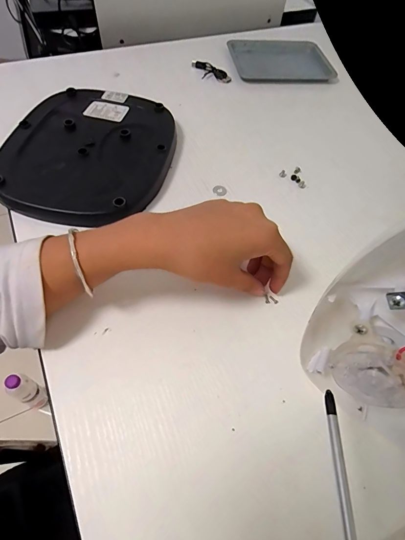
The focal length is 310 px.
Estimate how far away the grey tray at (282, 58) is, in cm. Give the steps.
Edges: (233, 62), (329, 62)
Real size ~ 16.9 cm
Size in pixels = 329 - 233 = 96 px
Depth = focal length * real size / size in pixels = 310 * 16.9 / 96 = 54.6 cm
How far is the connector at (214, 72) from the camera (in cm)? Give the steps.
Edges: (191, 62), (231, 81)
Real size ~ 7.1 cm
Size in pixels = sqrt((231 - 191)**2 + (81 - 62)**2) = 44 px
Depth = focal length * real size / size in pixels = 310 * 7.1 / 44 = 50.0 cm
